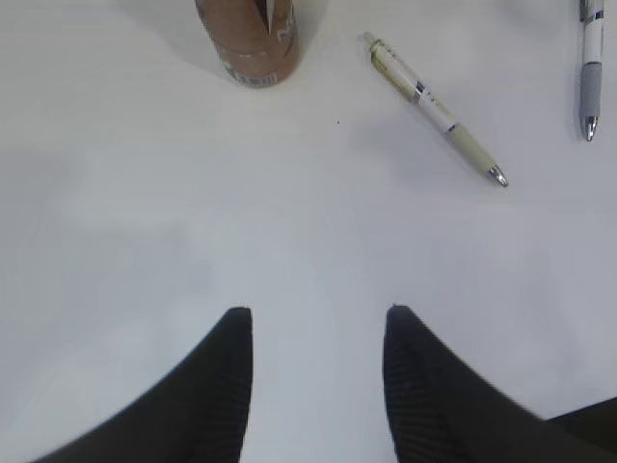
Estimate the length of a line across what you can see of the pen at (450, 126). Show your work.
Real size ≈ 13.9 cm
Edges: (369, 45), (508, 184)
Size in pixels = √((508 - 369)² + (184 - 45)²) = 197 px
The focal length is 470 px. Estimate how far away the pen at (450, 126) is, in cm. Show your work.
Distance from the camera = focal length × real size / size in pixels = 470 × 13.9 / 197 = 33.2 cm
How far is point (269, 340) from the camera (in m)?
0.326
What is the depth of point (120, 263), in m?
0.340
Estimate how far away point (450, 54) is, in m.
0.347
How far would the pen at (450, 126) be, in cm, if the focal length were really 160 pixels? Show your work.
Distance from the camera = focal length × real size / size in pixels = 160 × 13.9 / 197 = 11.3 cm
